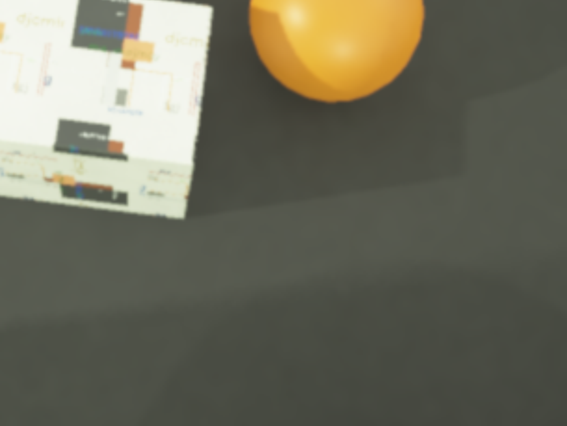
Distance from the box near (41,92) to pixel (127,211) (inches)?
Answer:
3.4
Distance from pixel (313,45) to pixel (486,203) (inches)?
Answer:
4.6
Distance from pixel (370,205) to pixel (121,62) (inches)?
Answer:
5.5
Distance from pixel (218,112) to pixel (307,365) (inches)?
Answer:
4.9
